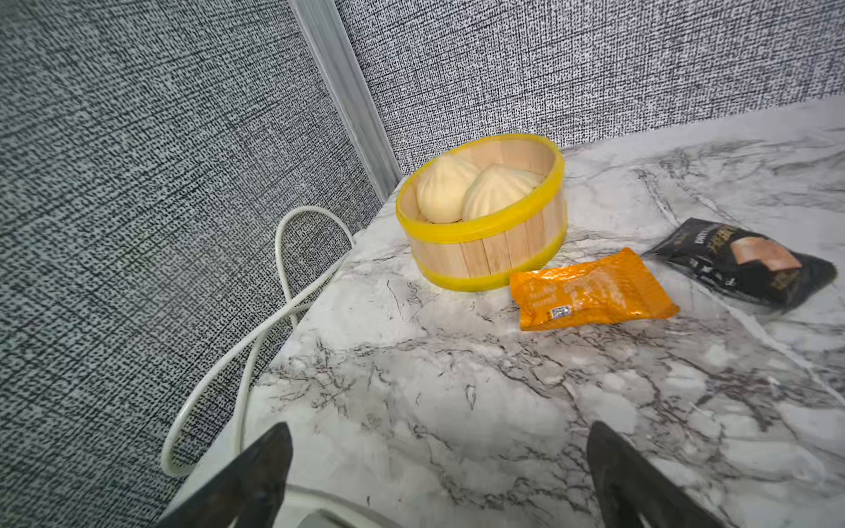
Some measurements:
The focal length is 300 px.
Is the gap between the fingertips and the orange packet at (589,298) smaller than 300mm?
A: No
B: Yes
B
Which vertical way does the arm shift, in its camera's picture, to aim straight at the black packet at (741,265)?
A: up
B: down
A
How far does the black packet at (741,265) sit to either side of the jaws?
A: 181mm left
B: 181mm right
B
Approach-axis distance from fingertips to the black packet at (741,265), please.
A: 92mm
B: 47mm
A
